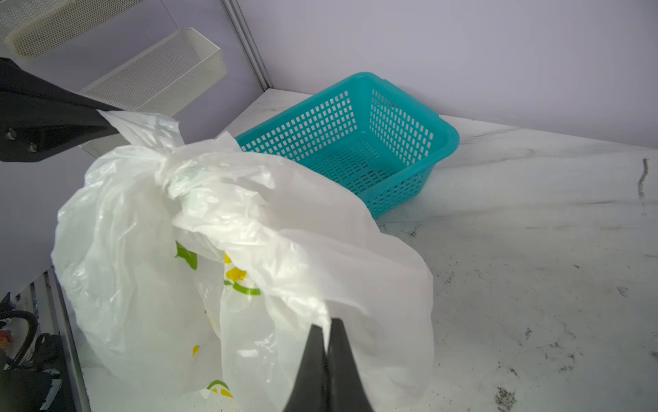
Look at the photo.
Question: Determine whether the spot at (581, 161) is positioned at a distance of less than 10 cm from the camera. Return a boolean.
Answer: false

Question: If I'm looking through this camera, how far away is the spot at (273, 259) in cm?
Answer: around 10.2 cm

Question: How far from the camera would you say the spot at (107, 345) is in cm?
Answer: around 13.7 cm

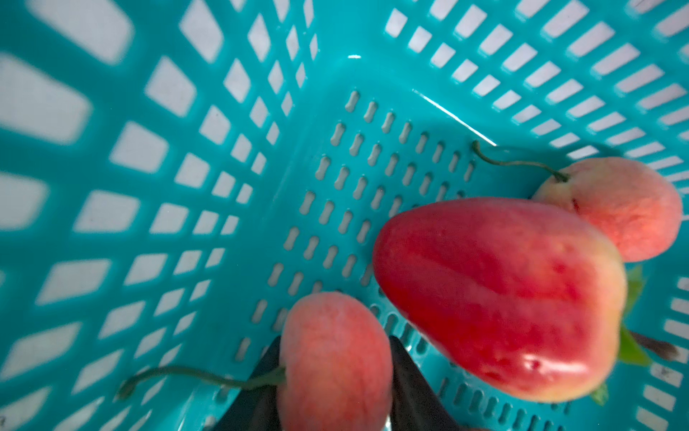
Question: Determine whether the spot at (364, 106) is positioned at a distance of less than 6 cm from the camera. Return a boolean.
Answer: false

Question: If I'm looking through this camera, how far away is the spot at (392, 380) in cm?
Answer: around 7.7 cm

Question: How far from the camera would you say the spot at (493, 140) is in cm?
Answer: around 11.1 cm

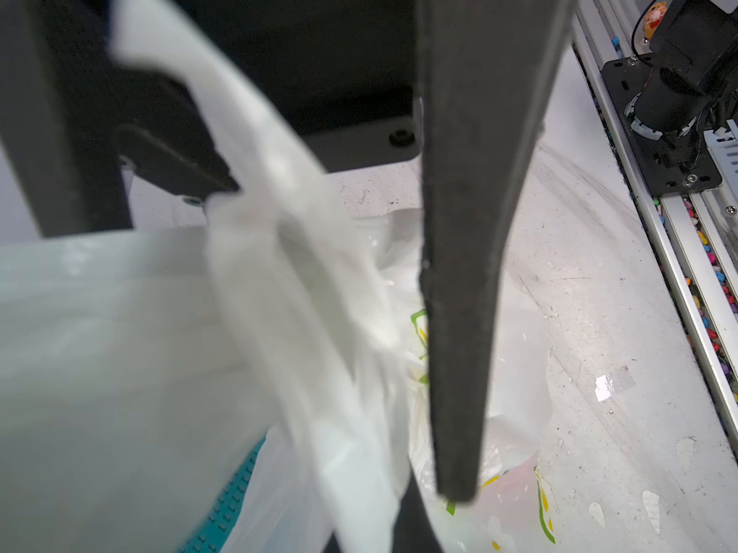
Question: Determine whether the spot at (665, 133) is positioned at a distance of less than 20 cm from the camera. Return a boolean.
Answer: false

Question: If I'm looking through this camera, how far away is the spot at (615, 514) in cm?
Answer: around 27.0 cm

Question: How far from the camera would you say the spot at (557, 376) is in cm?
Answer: around 31.3 cm

